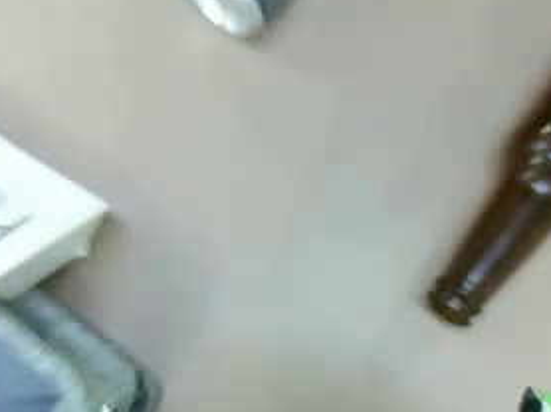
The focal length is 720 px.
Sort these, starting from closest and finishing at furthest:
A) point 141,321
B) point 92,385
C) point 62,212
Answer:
point 92,385 < point 62,212 < point 141,321

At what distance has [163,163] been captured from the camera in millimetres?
360

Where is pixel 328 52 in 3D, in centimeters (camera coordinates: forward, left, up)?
(37.2, -2.7, 8.0)

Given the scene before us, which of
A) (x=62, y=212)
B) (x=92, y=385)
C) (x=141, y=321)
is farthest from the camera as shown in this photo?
(x=141, y=321)

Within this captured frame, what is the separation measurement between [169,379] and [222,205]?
8.9 centimetres

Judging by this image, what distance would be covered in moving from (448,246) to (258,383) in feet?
0.379

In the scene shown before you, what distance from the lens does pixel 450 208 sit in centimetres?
35.7

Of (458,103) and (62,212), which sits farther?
(458,103)

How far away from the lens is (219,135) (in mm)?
363

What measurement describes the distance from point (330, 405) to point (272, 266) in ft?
0.239

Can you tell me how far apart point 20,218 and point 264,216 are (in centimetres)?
12.0

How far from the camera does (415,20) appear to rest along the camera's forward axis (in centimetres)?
37.6

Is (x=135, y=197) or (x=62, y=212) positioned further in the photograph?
(x=135, y=197)

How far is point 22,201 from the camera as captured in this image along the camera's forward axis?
300mm

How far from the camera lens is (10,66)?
0.369 m

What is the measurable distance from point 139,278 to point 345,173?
0.375 feet

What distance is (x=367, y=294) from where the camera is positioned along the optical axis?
1.144 feet

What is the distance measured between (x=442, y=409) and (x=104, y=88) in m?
0.236

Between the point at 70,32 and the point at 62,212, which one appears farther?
the point at 70,32

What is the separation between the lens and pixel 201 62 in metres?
0.370

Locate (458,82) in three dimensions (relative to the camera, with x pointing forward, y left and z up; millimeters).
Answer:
(370, -96, 66)

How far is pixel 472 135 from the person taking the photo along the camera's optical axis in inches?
14.35

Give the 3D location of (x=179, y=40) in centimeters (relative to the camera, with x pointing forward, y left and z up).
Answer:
(37.2, 5.0, 8.7)
